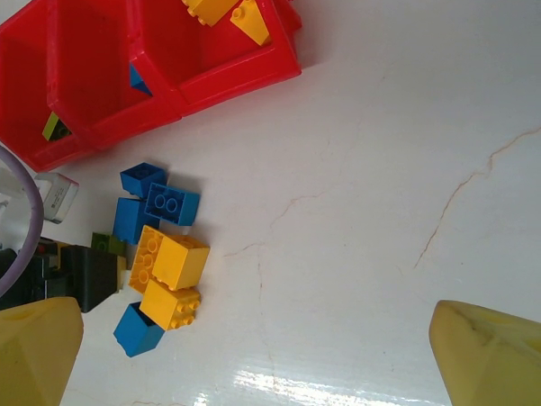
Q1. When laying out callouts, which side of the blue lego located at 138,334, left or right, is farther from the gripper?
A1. left

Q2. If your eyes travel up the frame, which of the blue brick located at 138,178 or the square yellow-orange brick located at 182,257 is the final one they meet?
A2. the blue brick

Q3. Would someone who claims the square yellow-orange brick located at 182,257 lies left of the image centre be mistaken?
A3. no

